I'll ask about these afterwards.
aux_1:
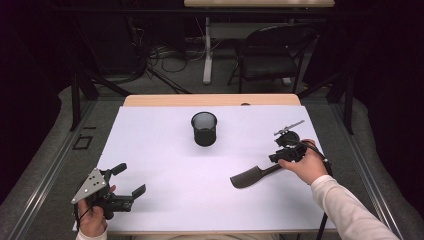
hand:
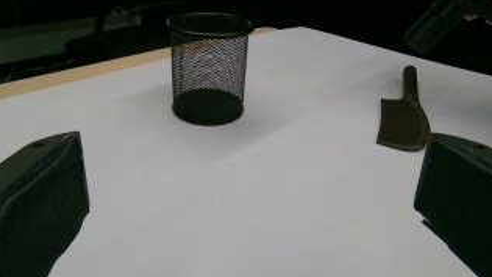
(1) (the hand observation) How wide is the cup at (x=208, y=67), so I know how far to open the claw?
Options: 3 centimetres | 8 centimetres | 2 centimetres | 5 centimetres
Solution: 8 centimetres
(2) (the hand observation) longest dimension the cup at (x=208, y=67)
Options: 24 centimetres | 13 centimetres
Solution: 13 centimetres
